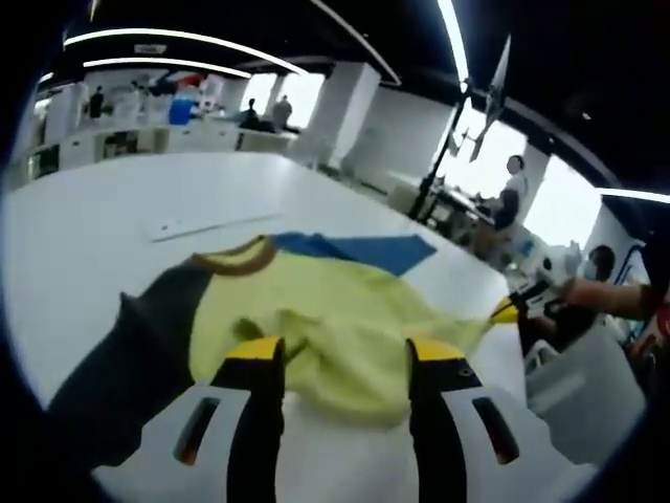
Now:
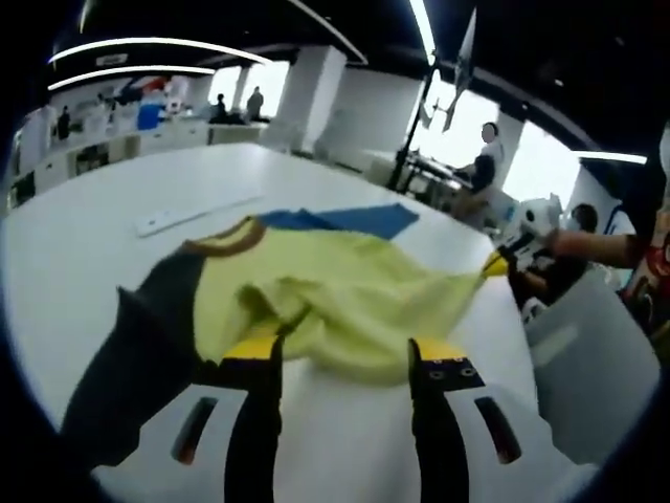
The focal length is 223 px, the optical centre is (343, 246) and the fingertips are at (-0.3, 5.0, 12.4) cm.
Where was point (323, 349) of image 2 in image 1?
[316, 388]
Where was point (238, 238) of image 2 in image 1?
[247, 257]
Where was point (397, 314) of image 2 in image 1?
[397, 358]
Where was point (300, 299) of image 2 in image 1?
[299, 334]
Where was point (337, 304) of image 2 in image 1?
[336, 344]
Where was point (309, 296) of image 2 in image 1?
[308, 332]
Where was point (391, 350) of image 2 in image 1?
[386, 396]
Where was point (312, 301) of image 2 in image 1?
[310, 337]
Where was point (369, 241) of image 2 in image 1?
[379, 276]
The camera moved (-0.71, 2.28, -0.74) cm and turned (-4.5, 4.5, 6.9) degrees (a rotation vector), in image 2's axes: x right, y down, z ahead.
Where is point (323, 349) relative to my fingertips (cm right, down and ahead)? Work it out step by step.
Match in image 1: (316, 388)
Lens distortion: too large to triangulate
Depth by eye ≈ 18.0 cm
Right of the camera ≈ -1.7 cm
Down from the camera ≈ 9.0 cm
Offset = (right, down, depth) - fingertips = (-1.7, 9.0, 18.0) - (-0.3, 5.0, 12.4) = (-1.4, 4.0, 5.6) cm
Between the fingers? no
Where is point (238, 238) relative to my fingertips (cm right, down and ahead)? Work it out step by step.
Match in image 1: (247, 257)
Lens distortion: too large to triangulate
Depth by eye ≈ 28.9 cm
Right of the camera ≈ -14.9 cm
Down from the camera ≈ -1.2 cm
Offset = (right, down, depth) - fingertips = (-14.9, -1.2, 28.9) - (-0.3, 5.0, 12.4) = (-14.6, -6.2, 16.5) cm
Between the fingers? no
